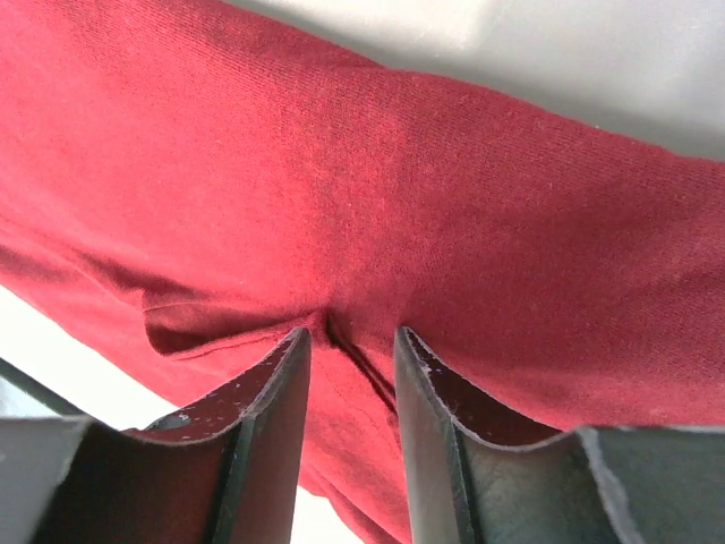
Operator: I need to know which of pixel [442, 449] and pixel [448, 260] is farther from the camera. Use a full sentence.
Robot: Of the pair pixel [442, 449] and pixel [448, 260], the one farther out is pixel [448, 260].
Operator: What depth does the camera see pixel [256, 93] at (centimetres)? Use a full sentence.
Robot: Pixel [256, 93] sits 11.6 cm from the camera.
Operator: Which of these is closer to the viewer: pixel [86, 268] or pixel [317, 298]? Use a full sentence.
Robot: Measured from the camera, the closer of pixel [86, 268] and pixel [317, 298] is pixel [317, 298].
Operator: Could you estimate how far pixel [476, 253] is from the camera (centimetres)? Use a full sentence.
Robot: The z-distance from the camera to pixel [476, 253] is 11.9 cm.
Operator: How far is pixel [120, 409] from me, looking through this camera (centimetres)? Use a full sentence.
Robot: From the viewpoint of this photo, pixel [120, 409] is 32.6 cm away.
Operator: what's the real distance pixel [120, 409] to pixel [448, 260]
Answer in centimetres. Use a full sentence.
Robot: Between pixel [120, 409] and pixel [448, 260], the distance is 30.4 cm.
